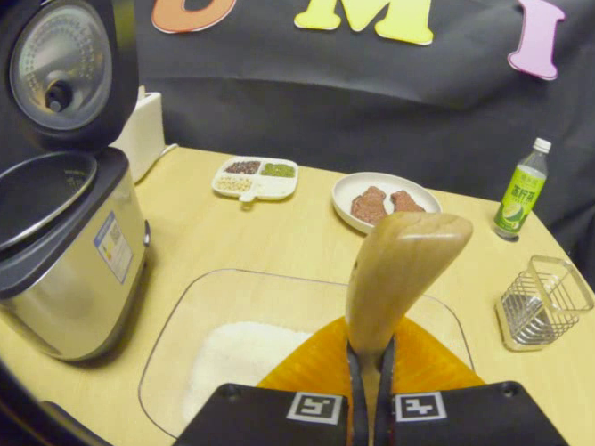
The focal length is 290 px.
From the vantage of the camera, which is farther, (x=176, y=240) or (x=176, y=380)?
(x=176, y=240)

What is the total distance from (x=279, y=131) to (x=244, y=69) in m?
0.215

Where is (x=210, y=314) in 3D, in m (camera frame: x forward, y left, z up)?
(0.303, 0.104, -0.118)

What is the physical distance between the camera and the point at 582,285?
19.8cm

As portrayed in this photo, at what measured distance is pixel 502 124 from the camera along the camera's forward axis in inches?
22.62

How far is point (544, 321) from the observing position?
0.721 feet

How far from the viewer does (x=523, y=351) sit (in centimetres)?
23.6

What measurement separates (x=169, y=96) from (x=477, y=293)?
857 millimetres

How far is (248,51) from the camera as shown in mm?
600

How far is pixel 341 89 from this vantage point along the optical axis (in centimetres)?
63.8

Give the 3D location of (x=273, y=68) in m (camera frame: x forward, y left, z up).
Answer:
(0.627, 0.083, 0.439)

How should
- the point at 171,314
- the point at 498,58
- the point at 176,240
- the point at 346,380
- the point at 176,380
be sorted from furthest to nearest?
the point at 498,58, the point at 176,240, the point at 171,314, the point at 176,380, the point at 346,380

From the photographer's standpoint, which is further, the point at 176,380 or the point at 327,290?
the point at 327,290

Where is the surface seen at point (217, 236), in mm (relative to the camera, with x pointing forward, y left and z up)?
(424, 123, -24)

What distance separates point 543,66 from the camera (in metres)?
0.437

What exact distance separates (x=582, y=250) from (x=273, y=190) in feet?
3.446

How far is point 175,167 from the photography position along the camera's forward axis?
59.7cm

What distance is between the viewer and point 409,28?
0.514 m

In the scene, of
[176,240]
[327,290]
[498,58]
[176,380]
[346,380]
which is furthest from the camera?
[498,58]

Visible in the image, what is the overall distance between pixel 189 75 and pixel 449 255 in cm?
78.9

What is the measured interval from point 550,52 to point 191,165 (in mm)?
1017

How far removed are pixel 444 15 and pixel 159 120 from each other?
0.759 meters

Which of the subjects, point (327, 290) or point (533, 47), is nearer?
point (327, 290)
